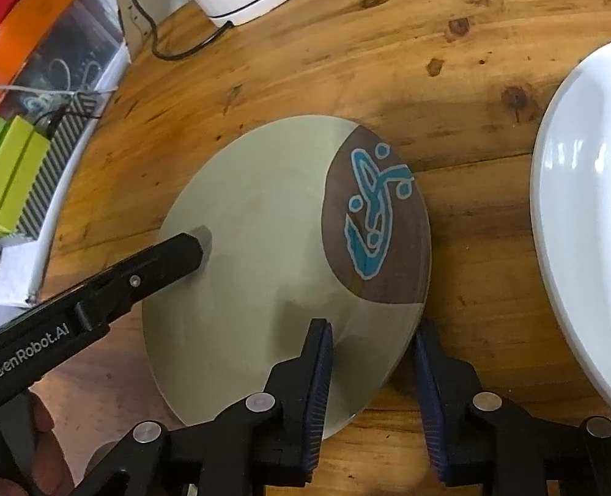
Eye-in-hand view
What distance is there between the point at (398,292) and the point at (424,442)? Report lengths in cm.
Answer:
5.4 cm.
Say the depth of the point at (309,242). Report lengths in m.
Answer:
0.155 m.
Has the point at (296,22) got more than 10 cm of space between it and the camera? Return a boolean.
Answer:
True
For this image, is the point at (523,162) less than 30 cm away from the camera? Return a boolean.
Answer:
True
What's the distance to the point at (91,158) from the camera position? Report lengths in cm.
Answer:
37.6 cm.
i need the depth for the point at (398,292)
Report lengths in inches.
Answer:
4.7 in.
